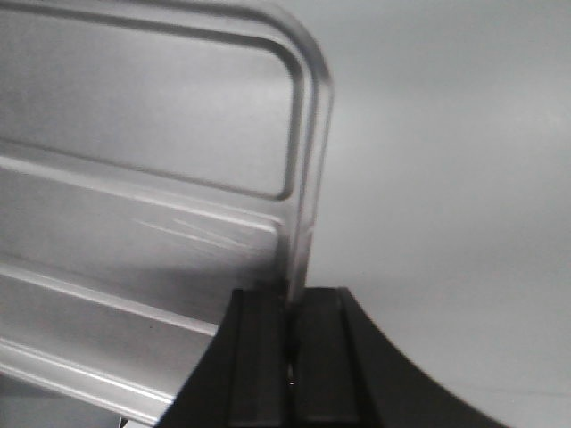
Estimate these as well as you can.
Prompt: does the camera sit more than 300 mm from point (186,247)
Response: no

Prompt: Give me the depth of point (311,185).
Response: 11.1 cm

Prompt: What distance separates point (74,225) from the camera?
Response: 13.4 cm

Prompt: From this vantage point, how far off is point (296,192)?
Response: 11.4 cm

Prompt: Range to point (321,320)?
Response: 9.6 cm

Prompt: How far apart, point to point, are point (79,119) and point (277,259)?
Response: 6.6 cm

